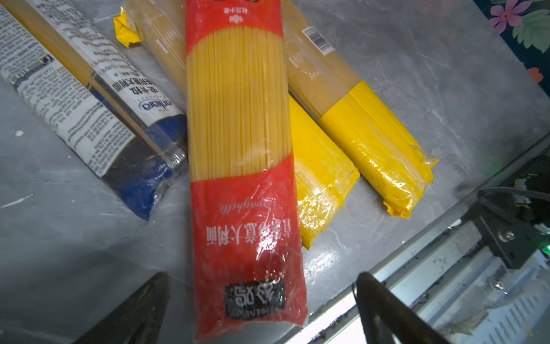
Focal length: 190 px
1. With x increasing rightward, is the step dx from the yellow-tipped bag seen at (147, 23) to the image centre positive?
yes
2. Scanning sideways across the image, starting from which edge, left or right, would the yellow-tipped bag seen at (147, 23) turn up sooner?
left
